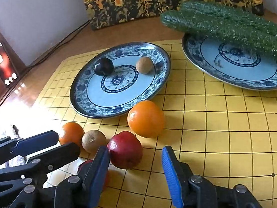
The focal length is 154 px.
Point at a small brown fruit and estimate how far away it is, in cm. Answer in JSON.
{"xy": [144, 64], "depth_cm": 18.7}
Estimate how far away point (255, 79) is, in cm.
14.1
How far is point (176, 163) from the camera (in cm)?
9.1
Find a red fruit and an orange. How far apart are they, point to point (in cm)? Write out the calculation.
Red fruit: pixel (125, 149), depth ≈ 11.9 cm
Orange: pixel (146, 118), depth ≈ 13.1 cm
Offset across the image ≈ 2.9 cm
Depth offset = 13.1 − 11.9 = 1.2 cm
Total distance = √(offset across the image² + depth offset²) = √(2.9² + 1.2²) = 3.1 cm
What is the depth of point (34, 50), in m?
0.433
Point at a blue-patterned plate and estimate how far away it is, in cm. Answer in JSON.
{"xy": [86, 102], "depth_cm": 20.0}
